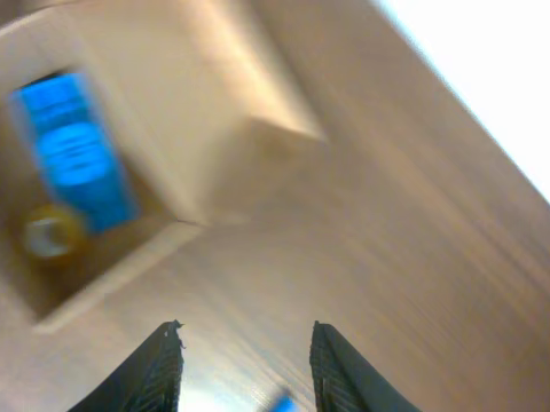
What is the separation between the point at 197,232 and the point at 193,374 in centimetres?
14.8

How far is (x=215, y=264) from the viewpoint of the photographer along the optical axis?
0.390m

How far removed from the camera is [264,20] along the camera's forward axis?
409mm

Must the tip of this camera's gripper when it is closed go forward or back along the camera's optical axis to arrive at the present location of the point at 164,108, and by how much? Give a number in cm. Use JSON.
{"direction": "forward", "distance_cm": 20.0}

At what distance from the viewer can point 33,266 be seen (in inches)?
12.34

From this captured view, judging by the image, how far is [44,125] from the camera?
0.319m

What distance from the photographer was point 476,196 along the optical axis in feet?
1.634

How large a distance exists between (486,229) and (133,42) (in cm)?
47.2

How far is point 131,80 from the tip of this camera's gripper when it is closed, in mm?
252

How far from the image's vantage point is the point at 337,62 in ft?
1.433

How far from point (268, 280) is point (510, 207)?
347 millimetres

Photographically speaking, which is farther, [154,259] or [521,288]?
[521,288]

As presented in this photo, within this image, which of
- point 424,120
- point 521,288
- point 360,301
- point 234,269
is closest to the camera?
point 234,269

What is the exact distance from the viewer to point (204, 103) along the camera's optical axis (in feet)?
1.059

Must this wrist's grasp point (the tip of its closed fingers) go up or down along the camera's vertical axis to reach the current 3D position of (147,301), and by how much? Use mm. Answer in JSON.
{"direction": "down", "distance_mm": 62}

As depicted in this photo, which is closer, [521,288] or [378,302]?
[378,302]

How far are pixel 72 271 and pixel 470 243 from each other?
470mm

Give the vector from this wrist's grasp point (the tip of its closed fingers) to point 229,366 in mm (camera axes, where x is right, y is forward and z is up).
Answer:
(-41, 299, -137)

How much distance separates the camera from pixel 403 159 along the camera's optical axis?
464 mm

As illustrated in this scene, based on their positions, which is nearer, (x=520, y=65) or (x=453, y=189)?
(x=520, y=65)

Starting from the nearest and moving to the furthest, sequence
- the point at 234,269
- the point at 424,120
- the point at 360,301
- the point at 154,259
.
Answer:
the point at 154,259 → the point at 234,269 → the point at 360,301 → the point at 424,120

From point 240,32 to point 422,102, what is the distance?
25.7cm

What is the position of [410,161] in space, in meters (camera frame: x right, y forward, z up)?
(0.165, 0.467, 0.054)

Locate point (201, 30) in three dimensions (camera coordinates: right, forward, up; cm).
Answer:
(-6.9, 34.2, 16.5)

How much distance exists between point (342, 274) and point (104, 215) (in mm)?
266

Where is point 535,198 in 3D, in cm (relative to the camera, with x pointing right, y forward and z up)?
(35.4, 53.0, 1.0)

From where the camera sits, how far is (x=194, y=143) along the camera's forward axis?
0.304 metres
